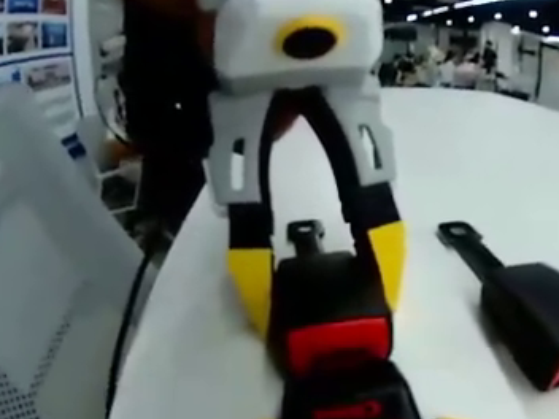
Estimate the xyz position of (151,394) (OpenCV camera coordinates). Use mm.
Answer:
(-70, 89, 143)

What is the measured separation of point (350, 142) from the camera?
0.565 feet

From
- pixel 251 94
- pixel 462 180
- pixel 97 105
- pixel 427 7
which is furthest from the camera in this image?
pixel 427 7

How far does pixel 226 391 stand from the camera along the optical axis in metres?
0.140

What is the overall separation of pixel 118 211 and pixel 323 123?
1854 millimetres

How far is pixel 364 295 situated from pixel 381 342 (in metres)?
0.024

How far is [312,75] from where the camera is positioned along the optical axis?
0.148 m

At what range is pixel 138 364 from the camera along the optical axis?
16.4 centimetres

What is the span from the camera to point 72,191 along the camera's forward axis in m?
0.217

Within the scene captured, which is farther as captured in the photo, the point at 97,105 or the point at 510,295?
the point at 97,105

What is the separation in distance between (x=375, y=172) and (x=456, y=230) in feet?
0.336

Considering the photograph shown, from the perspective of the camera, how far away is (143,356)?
0.557 feet

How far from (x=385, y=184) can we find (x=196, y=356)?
137 millimetres

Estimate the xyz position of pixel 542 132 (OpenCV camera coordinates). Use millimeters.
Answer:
(548, -203, 551)

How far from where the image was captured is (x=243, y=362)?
0.155 m

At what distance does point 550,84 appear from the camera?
3789 millimetres

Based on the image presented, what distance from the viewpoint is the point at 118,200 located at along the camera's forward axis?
1770mm

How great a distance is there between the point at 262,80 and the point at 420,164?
30.4 cm

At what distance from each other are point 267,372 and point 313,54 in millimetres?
146

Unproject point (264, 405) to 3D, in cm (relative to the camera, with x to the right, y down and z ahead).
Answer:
(-1.0, 8.5, 13.0)

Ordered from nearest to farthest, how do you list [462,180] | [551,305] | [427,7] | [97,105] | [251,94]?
[551,305] < [251,94] < [462,180] < [97,105] < [427,7]

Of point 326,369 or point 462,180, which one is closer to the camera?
point 326,369
